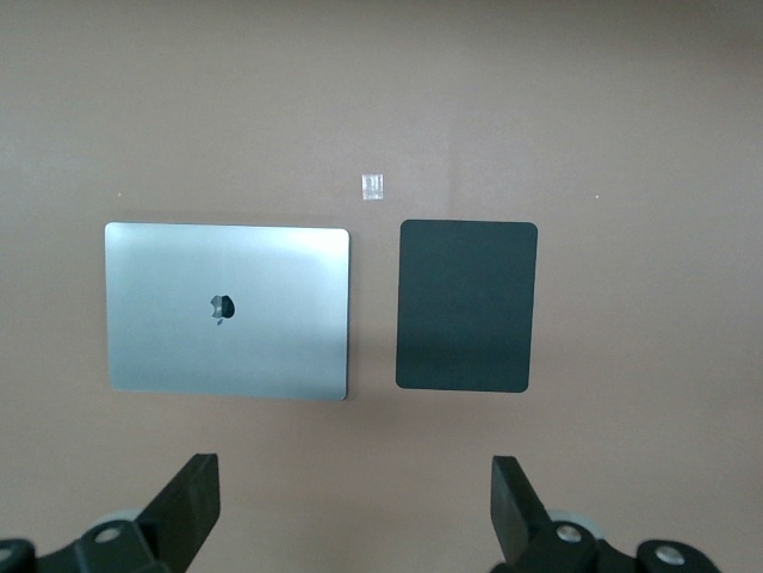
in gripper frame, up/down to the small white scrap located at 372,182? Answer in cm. 15.8 up
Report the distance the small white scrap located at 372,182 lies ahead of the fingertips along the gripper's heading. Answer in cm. 40.0
